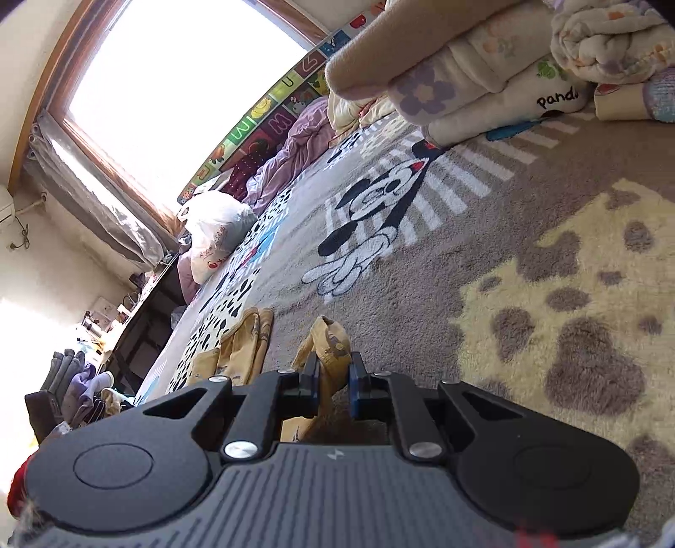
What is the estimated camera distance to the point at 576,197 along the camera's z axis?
0.132m

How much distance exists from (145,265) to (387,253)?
7.007 ft

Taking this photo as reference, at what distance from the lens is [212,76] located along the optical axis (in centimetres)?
140.2

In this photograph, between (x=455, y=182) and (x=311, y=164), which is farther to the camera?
(x=311, y=164)

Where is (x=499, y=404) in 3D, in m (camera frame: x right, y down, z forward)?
(0.043, 0.031, 0.069)

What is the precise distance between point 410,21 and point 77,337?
2.150m

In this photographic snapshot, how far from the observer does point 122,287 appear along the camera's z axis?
206.1 cm

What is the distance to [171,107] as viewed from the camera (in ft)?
4.849

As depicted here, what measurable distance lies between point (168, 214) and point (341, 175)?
1674 millimetres

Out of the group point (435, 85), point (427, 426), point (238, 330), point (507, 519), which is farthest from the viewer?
point (238, 330)

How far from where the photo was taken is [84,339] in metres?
1.470

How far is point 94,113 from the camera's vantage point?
1417 mm

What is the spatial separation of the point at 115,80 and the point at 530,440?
7.640 feet

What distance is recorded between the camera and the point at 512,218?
16.6cm

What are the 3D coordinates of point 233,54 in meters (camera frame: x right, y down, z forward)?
(-0.557, -1.292, 1.347)

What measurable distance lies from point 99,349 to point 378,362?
1.952 metres

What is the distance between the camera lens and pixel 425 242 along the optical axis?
225 millimetres

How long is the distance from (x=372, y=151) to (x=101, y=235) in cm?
209.0

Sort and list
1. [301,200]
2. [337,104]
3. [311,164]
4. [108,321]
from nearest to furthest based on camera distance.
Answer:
[301,200] → [337,104] → [311,164] → [108,321]

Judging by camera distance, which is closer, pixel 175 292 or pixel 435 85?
pixel 435 85

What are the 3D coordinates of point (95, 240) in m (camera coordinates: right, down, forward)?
(-1.816, -0.345, 1.875)

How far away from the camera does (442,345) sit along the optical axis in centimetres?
15.0

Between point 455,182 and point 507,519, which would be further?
point 455,182
